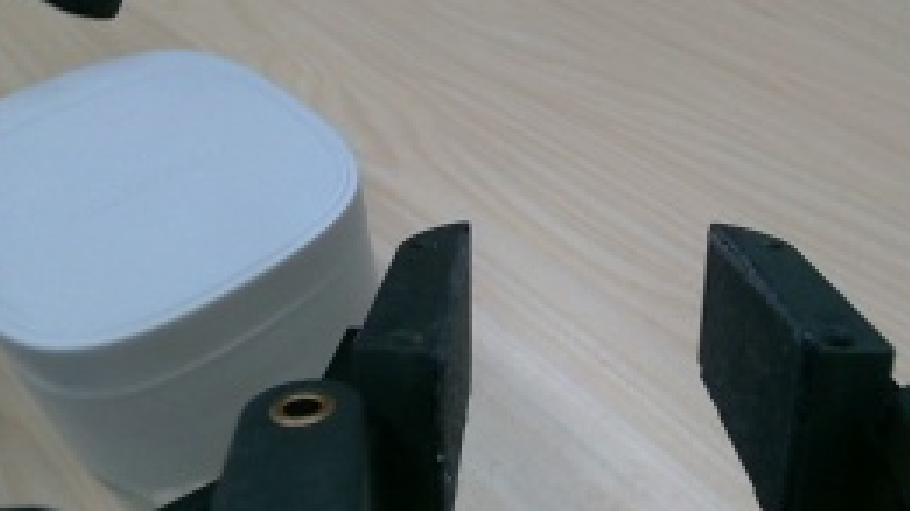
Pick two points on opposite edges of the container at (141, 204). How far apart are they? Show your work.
Real size ≈ 7.1 cm
Edges: (11, 354), (321, 120)
Size in the image = √((321 - 11)² + (354 - 120)²) = 388 px
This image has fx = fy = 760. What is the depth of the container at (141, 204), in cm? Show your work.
Distance = focal length · real size / size in the image = 760 · 7.1 / 388 = 13.9 cm
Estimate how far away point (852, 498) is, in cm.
7.7
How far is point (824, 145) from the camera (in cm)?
35.3
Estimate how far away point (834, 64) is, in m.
0.41
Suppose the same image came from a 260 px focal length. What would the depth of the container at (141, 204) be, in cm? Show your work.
Distance = focal length · real size / size in the image = 260 · 7.1 / 388 = 4.8 cm
